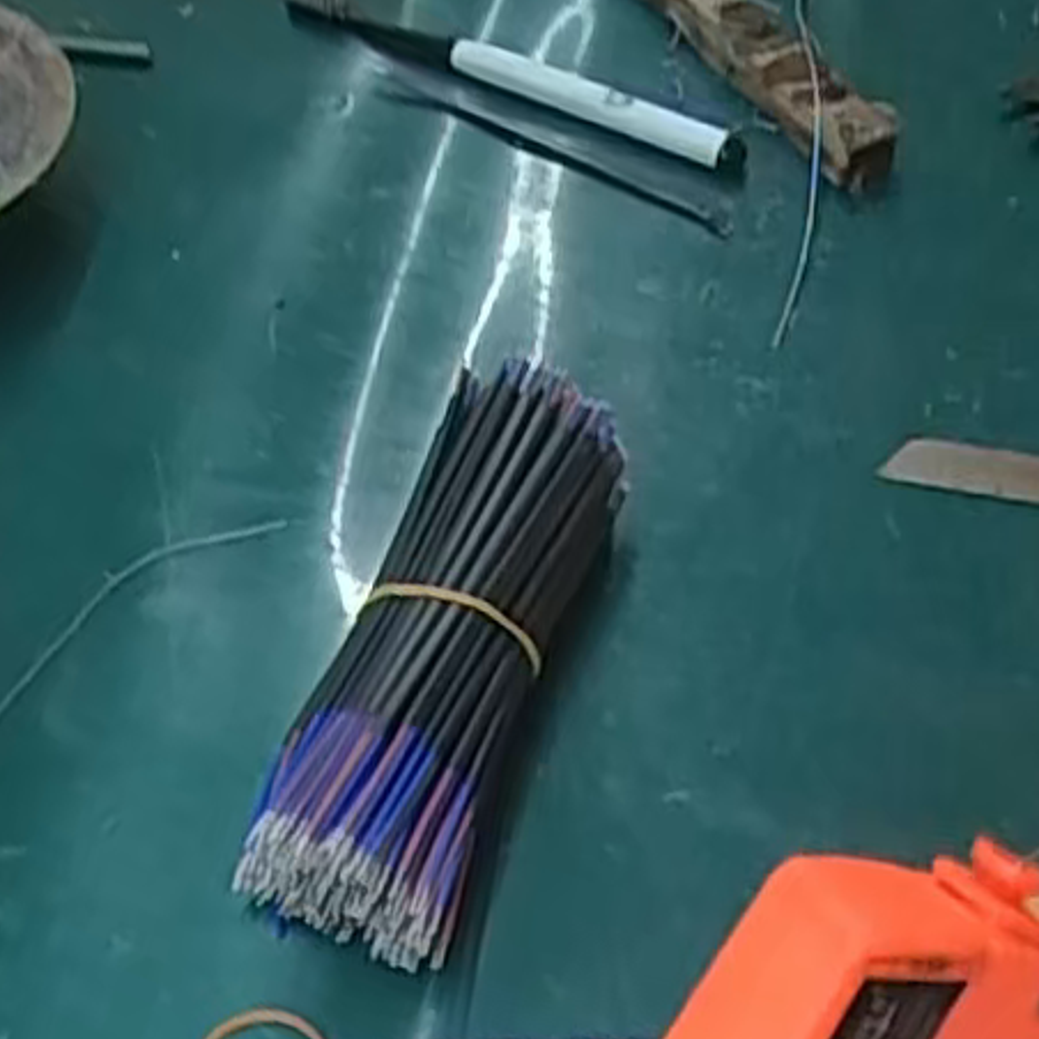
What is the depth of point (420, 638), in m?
0.348
